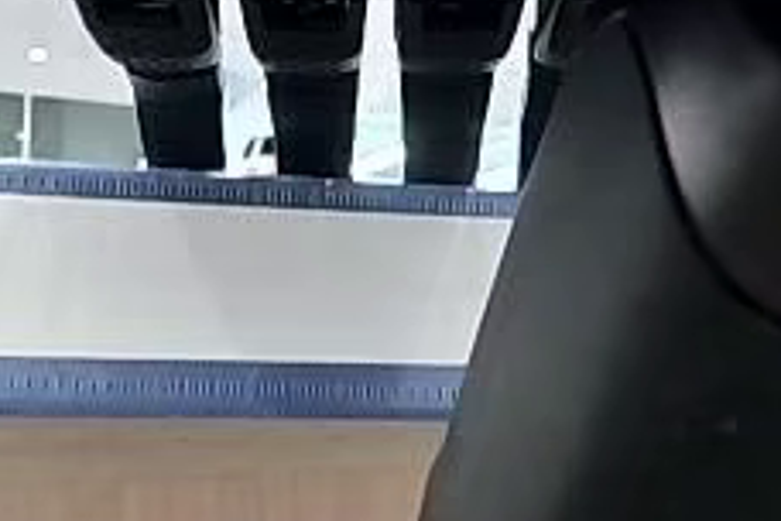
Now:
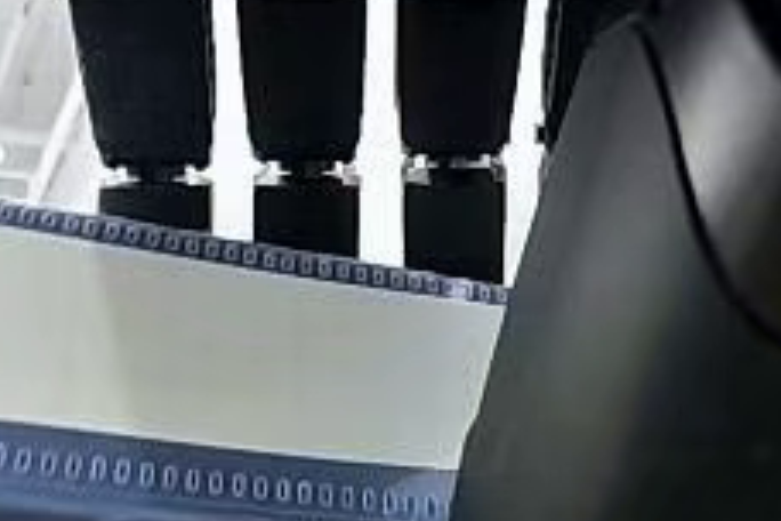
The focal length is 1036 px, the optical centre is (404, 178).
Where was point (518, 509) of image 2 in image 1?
on the gripper
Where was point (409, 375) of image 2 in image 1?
out of view
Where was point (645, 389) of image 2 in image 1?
on the gripper
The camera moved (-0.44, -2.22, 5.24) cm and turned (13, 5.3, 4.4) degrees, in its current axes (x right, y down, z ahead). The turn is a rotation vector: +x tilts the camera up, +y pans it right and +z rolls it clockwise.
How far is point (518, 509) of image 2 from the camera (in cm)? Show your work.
Same point in image 1: it moves with the camera, so can't triangulate
Estimated depth ~ 7.0 cm
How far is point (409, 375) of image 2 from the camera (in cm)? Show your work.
Same point in image 1: out of view, so can't triangulate
Estimated depth ~ 11.0 cm
